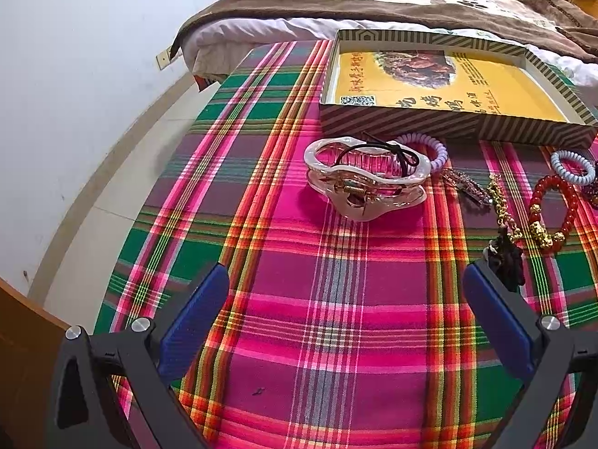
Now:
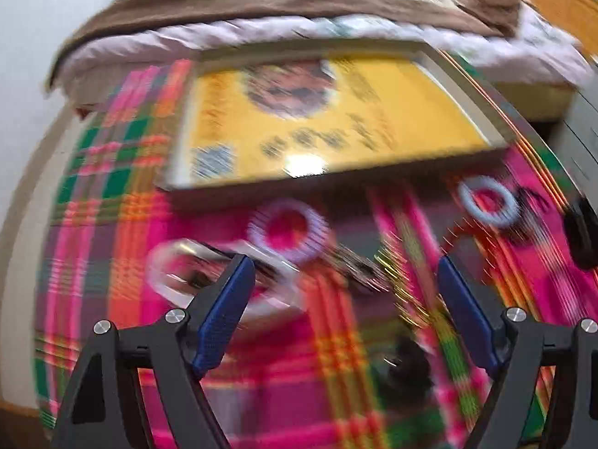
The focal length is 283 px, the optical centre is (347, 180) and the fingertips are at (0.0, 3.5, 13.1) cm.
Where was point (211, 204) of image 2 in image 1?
[356, 130]
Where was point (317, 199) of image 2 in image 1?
[441, 139]
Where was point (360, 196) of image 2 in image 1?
[475, 146]
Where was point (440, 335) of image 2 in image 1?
[529, 251]
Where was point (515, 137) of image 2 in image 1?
out of view
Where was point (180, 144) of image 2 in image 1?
[328, 91]
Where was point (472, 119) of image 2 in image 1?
[563, 112]
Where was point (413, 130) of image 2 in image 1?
[515, 110]
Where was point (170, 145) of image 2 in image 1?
[319, 90]
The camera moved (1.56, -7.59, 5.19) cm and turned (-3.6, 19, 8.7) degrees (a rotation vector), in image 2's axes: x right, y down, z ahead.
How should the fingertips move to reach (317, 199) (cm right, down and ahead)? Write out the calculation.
In image 1: (441, 139)
Lens distortion: small
With the camera's turn undone = (441, 139) rotated by (3.6, -19, -8.7) degrees = (336, 117)
Parallax in y = 117 − 199 = -82 px
Pixels from centre = 117 − 180 = -63 px
Depth = (focal length × move down − pixels from centre × move ahead) ÷ parallax = (283 × (-7.59) − (-63) × 5.19) ÷ (-82) = (-2147.97 − (-326.97)) ÷ (-82) = -1821 ÷ (-82) = 22.2 cm
Right of the camera = (x − centre x) × depth ÷ focal length = (317 − 347) × 22.2 ÷ 283 = -2.4 cm
Down from the camera = (y − centre y) × depth ÷ focal length = (199 − 180) × 22.2 ÷ 283 = 1.5 cm
From the fingertips = (right, down, depth) − fingertips = (-2.4, 1.5, 22.2) − (0.0, 3.5, 13.1) = (-2.4, -2.0, 9.1) cm
If I closed now, would that point be between the fingertips? no
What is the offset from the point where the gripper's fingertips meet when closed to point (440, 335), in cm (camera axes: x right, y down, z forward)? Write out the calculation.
In image 1: (529, 251)
Lens distortion: too large to triangulate
Depth ≈ 15.7 cm
Right of the camera ≈ 6.0 cm
Down from the camera ≈ 10.0 cm
From the fingertips = (right, down, depth) − fingertips = (6.0, 10.0, 15.7) − (0.0, 3.5, 13.1) = (6.0, 6.5, 2.6) cm
If I closed now, would that point be between the fingertips? no
